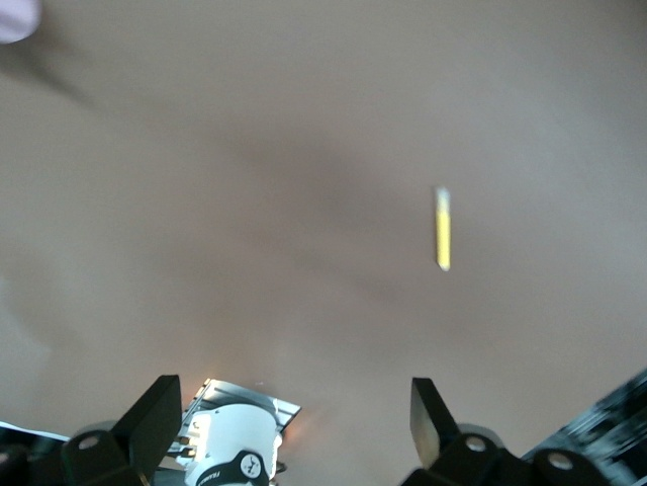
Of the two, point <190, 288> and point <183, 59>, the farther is point <190, 288>.
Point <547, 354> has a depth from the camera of 29.8 in.
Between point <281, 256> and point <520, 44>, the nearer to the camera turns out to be point <520, 44>.
